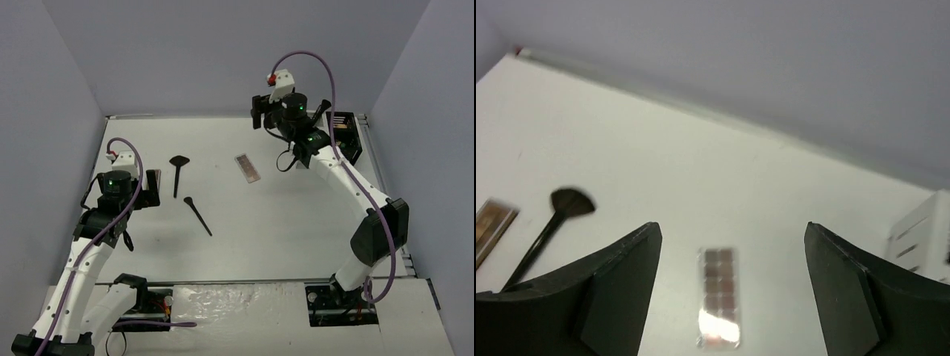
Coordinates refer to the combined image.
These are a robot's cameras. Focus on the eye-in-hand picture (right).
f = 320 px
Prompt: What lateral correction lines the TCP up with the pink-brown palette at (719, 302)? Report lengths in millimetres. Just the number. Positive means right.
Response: -16

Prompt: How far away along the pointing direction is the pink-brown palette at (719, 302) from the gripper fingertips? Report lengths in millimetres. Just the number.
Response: 75

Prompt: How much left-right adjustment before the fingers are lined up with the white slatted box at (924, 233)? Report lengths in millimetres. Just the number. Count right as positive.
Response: +210

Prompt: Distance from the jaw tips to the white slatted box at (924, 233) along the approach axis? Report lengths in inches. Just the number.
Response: 4.1

